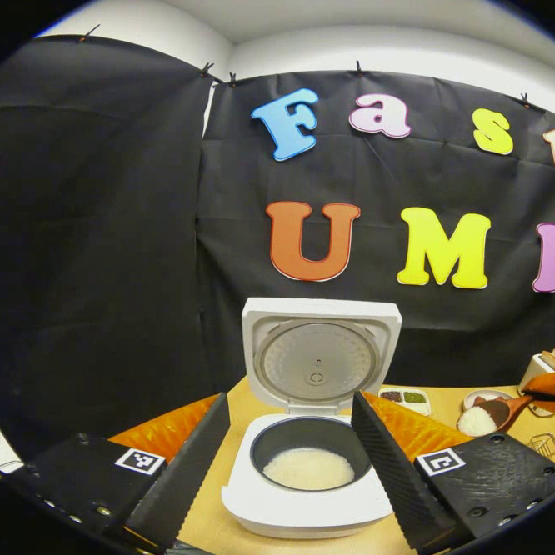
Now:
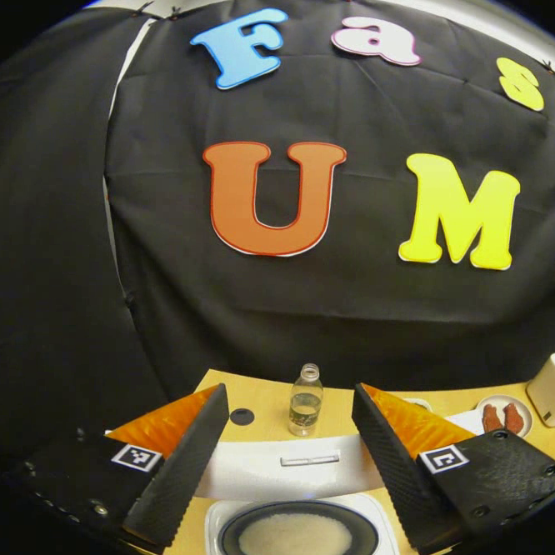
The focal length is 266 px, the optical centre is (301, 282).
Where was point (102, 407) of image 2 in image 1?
[159, 388]
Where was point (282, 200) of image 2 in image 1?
[319, 242]
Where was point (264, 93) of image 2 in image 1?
[306, 165]
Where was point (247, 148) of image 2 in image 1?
[295, 206]
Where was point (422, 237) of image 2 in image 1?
[414, 267]
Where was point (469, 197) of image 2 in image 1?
[448, 236]
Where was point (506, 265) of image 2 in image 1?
[483, 285]
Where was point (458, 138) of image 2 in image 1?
[438, 192]
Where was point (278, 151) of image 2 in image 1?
[316, 209]
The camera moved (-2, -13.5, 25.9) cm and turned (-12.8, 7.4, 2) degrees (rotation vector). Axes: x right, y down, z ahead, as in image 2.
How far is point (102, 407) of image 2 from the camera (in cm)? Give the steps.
In image 1: (159, 388)
Lens distortion: too large to triangulate
Depth ≈ 50.6 cm
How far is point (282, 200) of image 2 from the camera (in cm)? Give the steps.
In image 1: (319, 242)
Lens distortion: too large to triangulate
Depth ≈ 54.5 cm
